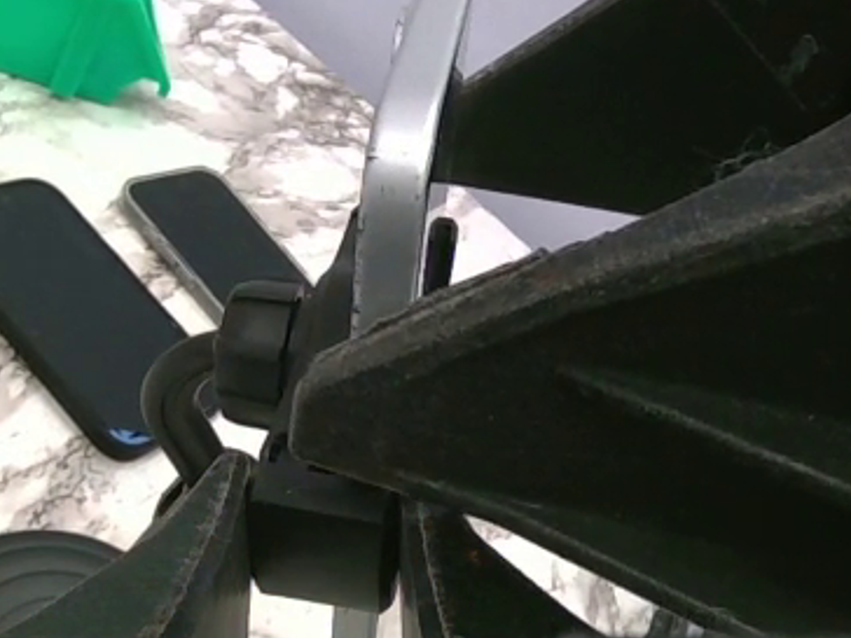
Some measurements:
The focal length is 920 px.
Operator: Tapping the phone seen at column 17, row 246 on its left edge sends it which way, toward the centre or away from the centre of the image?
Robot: Toward the centre.
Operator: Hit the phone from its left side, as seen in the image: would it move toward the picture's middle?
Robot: Yes.
